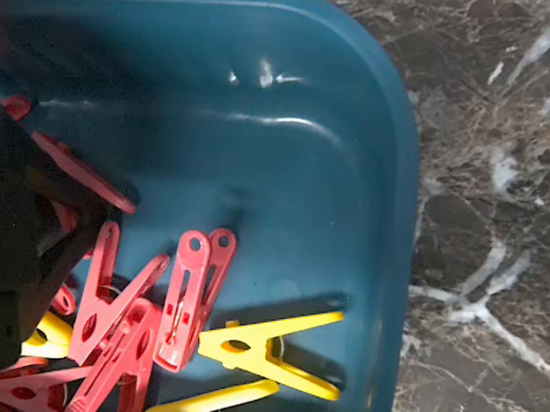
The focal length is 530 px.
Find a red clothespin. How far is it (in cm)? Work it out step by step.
Location: (202, 266)
Edges: (166, 368), (211, 232)
Apparent span = sqrt((211 - 166)^2 + (368 - 232)^2) = 143 px
True span: about 5.4 cm
Distance from the camera = focal length * true span / apparent span = 530 * 5.4 / 143 = 20.0 cm
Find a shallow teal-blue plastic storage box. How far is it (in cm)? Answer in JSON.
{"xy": [228, 99], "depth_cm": 21.4}
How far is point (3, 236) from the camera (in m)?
0.132
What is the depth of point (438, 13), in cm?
20.6
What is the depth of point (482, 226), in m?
0.198
